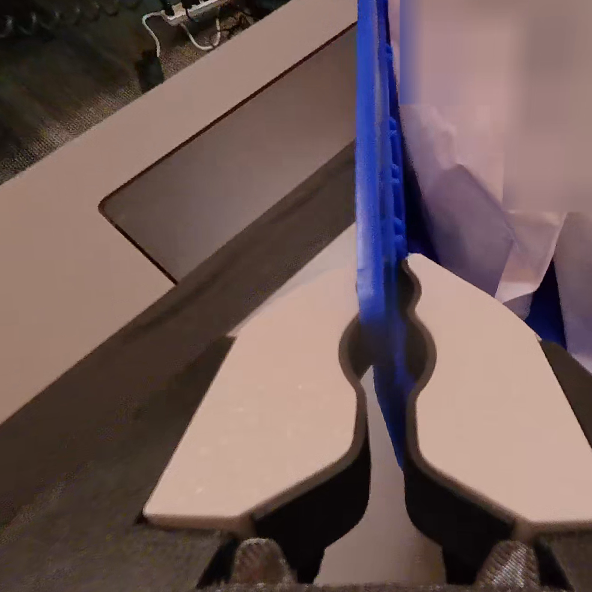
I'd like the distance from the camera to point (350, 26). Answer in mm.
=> About 386 millimetres.
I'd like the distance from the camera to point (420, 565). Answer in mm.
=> About 201 millimetres.
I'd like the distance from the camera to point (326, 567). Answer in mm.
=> About 211 millimetres.
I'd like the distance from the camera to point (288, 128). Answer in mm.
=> About 343 millimetres.
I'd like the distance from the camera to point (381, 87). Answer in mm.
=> About 154 millimetres.
